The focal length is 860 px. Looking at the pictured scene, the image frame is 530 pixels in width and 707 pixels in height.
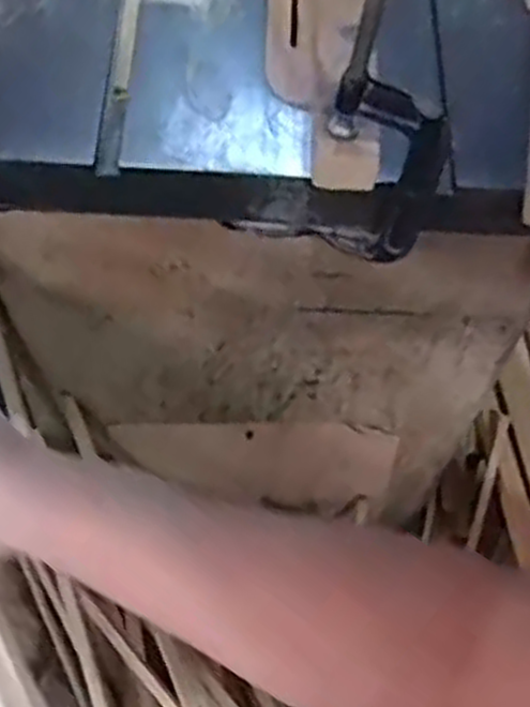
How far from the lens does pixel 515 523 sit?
1.219 meters

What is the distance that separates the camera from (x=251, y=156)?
28.36 inches

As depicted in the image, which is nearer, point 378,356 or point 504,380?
point 378,356

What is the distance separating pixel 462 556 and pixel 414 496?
85.9 cm

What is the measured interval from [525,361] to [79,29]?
0.912 metres

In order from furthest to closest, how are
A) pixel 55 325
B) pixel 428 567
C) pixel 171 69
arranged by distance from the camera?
1. pixel 55 325
2. pixel 171 69
3. pixel 428 567

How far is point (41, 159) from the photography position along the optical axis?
0.687m

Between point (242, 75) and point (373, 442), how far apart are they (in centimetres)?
50.0

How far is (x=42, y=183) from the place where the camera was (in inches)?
27.85

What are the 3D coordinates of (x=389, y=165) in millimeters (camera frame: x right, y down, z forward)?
(93, -139, 678)

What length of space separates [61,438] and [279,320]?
0.378m

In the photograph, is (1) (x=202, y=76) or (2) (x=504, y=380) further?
(2) (x=504, y=380)

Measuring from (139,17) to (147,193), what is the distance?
188 mm

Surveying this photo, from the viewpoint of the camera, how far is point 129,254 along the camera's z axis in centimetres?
83.8

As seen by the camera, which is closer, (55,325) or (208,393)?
(55,325)

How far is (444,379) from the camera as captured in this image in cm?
100.7

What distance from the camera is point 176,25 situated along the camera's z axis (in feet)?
2.615

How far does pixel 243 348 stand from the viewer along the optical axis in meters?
0.941

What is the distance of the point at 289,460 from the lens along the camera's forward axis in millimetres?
1133

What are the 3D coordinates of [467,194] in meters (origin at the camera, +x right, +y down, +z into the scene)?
(0.156, -0.120, 0.698)

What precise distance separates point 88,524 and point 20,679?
0.264ft

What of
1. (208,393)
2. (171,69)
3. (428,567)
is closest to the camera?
(428,567)

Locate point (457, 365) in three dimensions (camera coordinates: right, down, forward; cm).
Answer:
(21.0, 1.7, 96.0)
